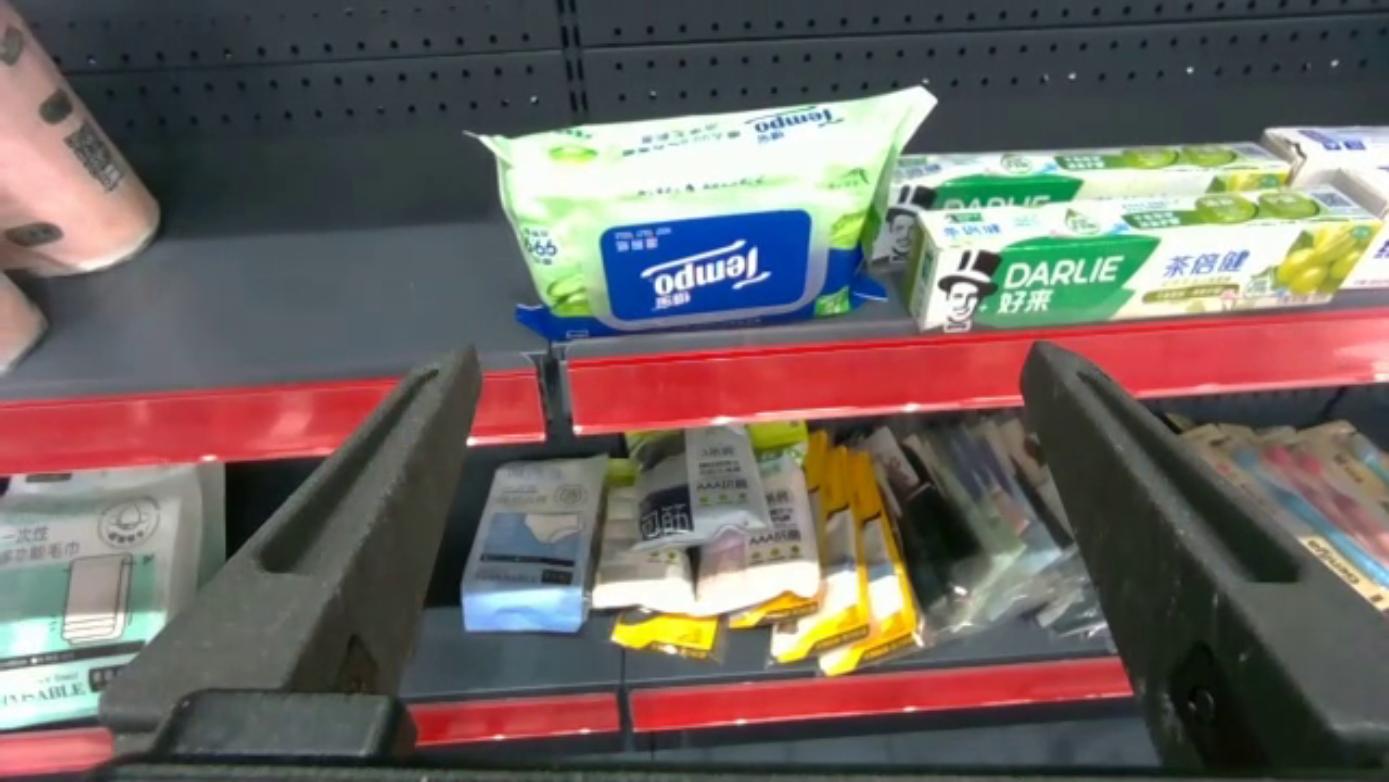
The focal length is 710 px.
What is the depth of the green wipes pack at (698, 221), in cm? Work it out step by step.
Real size ≈ 17.7 cm
Edges: (518, 242), (885, 200)
Size in the image = √((885 − 518)² + (242 − 200)²) = 369 px
Depth = focal length × real size / size in the image = 710 × 17.7 / 369 = 34.1 cm
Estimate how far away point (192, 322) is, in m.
0.400
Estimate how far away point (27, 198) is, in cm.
39.4
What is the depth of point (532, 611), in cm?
71.7
